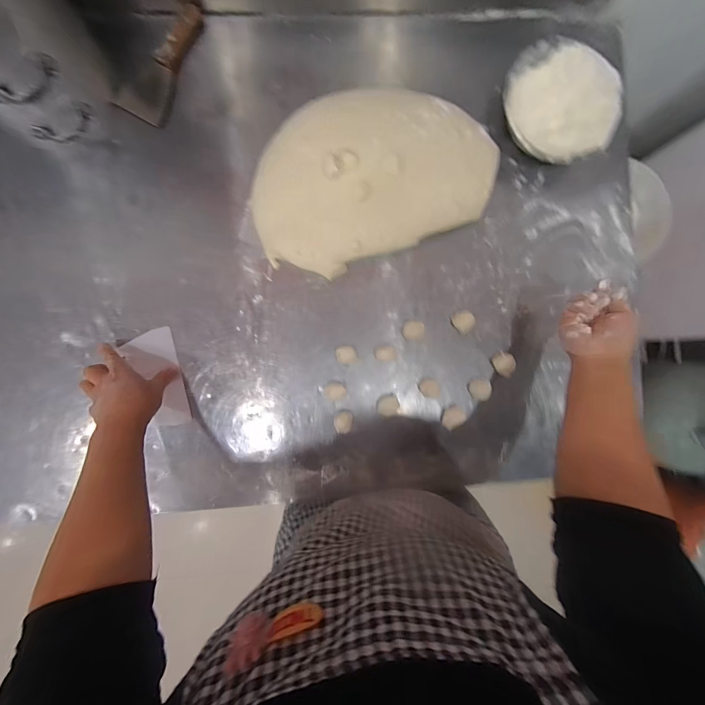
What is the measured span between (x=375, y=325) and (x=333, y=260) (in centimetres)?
12.1

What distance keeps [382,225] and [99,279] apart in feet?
1.467

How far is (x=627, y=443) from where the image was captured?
13.36 inches

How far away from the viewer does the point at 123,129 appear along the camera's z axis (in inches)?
20.82

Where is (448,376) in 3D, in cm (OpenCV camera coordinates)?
(15.6, 4.0, 52.6)

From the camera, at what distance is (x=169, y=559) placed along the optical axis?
53.3cm

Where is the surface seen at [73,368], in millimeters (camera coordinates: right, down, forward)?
(-422, 24, 477)

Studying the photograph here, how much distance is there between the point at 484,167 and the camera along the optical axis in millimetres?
497

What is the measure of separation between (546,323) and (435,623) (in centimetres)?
48.3

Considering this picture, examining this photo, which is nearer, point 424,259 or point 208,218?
point 424,259

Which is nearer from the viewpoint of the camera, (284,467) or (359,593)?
(359,593)

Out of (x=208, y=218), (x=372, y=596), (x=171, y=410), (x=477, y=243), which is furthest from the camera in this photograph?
(x=208, y=218)

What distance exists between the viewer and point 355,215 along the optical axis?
47.1 cm

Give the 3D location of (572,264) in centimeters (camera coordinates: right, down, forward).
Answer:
(36.8, -14.8, 54.5)

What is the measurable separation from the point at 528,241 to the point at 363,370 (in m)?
0.352

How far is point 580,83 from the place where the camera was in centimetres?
51.2

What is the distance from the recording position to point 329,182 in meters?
0.456

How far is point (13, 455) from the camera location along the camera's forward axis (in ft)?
1.572

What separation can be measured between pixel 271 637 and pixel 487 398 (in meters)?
0.432

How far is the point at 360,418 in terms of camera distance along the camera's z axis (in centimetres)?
51.7

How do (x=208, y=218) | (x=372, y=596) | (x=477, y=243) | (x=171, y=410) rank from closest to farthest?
(x=372, y=596) → (x=171, y=410) → (x=477, y=243) → (x=208, y=218)

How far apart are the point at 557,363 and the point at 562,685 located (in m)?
0.459
